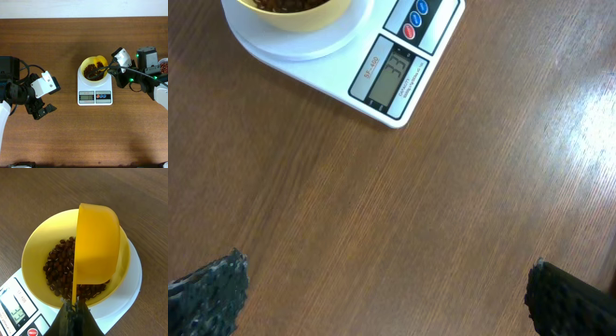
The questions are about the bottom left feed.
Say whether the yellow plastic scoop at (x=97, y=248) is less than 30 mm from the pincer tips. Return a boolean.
false
